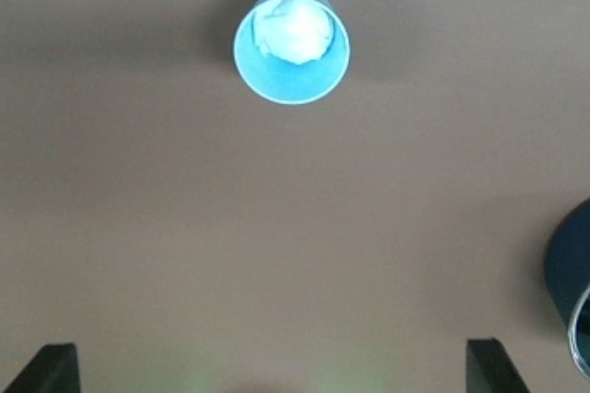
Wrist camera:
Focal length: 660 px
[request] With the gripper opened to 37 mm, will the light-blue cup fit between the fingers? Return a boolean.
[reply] false
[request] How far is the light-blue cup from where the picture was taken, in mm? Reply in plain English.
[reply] The distance between the lens and the light-blue cup is 488 mm.
